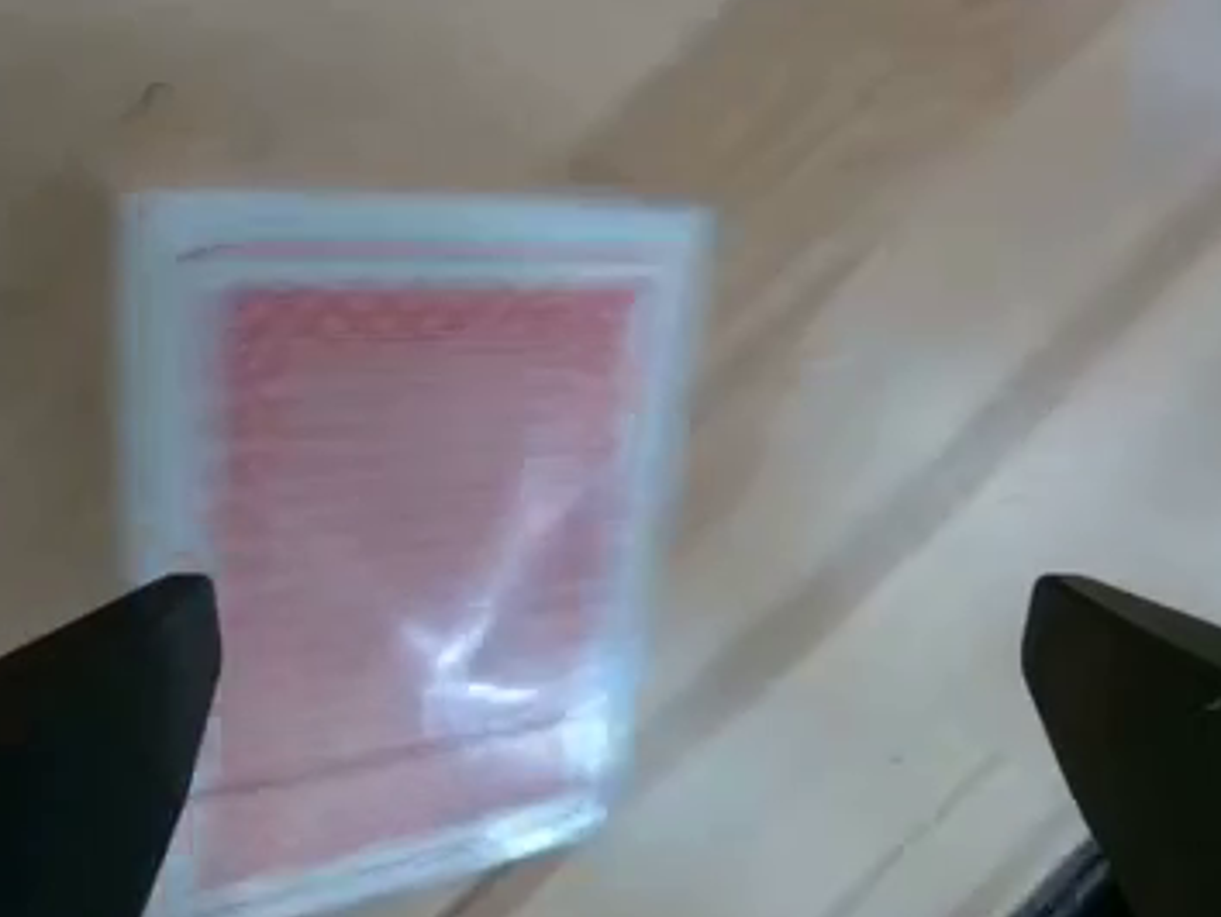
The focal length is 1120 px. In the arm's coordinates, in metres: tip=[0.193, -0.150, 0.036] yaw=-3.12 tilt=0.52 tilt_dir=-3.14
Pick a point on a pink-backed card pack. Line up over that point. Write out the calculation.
Pink-backed card pack: at (405, 356)
Where the gripper would land: (431, 473)
Error right in the picture: about -0.004 m
Error up in the picture: about 0.017 m
Picture right, in the arm's axes = (cos(yaw), sin(yaw)) = (cos(-3.12), sin(-3.12)) = (-1.000, -0.022)
Picture up, in the arm's axes = (-sin(yaw), cos(yaw)) = (0.022, -1.000)
Move = error right * picture right + error up * picture up = -0.004 * (-1.000, -0.022) + 0.017 * (0.022, -1.000) = (0.004, -0.017) m
New position = tip + move = (0.193, -0.150) + (0.004, -0.017) = (0.197, -0.167) m
Length of the move = sqrt(0.004^2 + (-0.017)^2) = 0.017 m
Lined up to begin with (within 0.02 m)? 0.017 < 0.02, so yes
